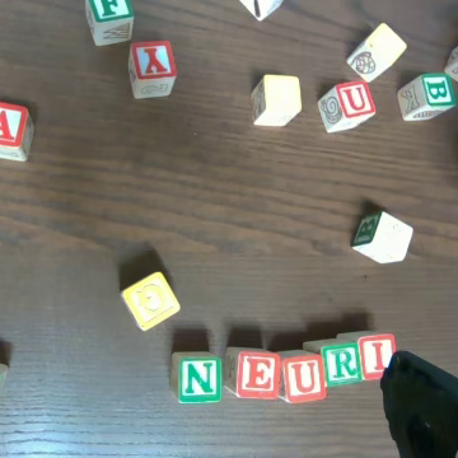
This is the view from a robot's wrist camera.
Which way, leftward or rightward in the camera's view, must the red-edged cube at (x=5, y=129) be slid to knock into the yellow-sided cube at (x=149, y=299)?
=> rightward
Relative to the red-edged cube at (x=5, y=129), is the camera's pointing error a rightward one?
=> yes
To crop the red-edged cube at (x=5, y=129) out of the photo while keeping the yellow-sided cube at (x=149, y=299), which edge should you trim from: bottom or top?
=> top
